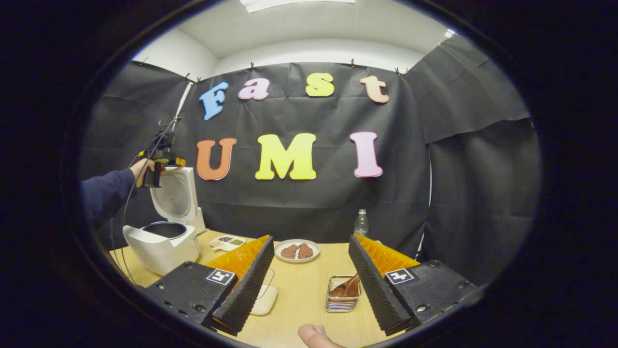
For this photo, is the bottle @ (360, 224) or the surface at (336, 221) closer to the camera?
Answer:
the bottle @ (360, 224)
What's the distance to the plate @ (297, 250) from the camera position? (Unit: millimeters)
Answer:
642 mm
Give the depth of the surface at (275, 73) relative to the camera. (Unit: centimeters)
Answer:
91.5 cm
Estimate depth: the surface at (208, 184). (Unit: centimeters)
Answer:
85.1 cm
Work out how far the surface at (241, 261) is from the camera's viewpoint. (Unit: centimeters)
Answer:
9.0 cm
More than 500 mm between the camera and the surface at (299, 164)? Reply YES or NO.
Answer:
YES
